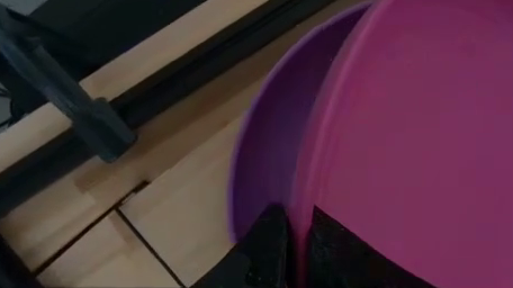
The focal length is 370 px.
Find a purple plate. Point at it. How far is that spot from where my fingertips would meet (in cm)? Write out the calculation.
Where the fingertips would meet: pixel (296, 222), depth ≈ 11.0 cm
Purple plate: pixel (267, 167), depth ≈ 17.1 cm
Forward = object depth − fingertip depth = 17.1 − 11.0 = 6.1 cm
Right of the fingertips ≈ -0.8 cm
Down from the fingertips ≈ -1.5 cm
Distance = √(forward² + right² + down²) = √(6.1² + (-0.8)² + (-1.5)²) = 6.3 cm
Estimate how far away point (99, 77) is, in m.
0.220
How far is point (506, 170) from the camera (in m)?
0.172
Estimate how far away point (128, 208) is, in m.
0.191
